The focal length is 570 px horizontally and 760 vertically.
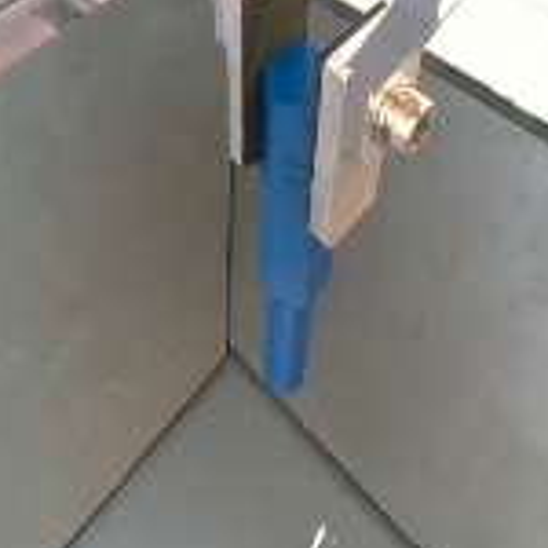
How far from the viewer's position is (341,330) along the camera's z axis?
342 millimetres

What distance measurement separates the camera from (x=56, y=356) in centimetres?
36.0

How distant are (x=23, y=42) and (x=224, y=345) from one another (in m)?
0.551

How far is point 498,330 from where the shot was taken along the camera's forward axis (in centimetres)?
26.7

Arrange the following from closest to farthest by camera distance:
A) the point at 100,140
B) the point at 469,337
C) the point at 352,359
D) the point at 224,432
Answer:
the point at 469,337
the point at 352,359
the point at 100,140
the point at 224,432

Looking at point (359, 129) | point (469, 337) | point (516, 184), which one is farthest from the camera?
point (469, 337)

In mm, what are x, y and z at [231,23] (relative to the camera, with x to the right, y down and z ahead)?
(-9, -41, 126)

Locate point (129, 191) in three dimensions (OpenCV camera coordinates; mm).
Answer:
(-98, -42, 386)

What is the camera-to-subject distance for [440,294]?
28.1cm

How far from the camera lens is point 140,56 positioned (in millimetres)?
388

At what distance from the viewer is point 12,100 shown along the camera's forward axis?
1.128 ft

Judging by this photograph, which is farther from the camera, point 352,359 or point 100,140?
point 100,140

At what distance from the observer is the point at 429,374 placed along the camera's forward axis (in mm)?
307

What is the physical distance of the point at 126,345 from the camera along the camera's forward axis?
1.265 ft

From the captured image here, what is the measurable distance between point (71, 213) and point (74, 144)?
1.32 inches

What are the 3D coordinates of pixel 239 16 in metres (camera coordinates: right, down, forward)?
(-0.008, -0.042, 0.124)

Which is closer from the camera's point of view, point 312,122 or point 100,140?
point 312,122

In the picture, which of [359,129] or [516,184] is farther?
[516,184]

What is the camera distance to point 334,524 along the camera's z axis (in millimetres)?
378

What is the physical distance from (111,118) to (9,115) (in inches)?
2.49

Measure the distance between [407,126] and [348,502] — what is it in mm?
310

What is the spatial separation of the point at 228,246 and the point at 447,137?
213 millimetres

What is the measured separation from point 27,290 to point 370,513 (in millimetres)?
247
